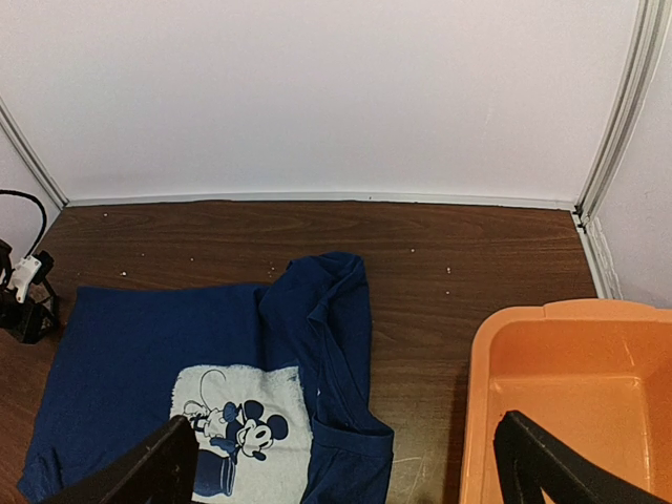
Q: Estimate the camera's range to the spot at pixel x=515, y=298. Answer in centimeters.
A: 42.4 cm
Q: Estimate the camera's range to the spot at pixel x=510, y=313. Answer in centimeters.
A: 29.7 cm
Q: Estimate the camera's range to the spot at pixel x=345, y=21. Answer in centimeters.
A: 38.6 cm
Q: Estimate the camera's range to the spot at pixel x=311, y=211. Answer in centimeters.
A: 56.9 cm
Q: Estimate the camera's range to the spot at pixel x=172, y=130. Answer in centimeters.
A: 55.2 cm
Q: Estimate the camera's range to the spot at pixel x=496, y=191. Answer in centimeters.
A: 55.0 cm
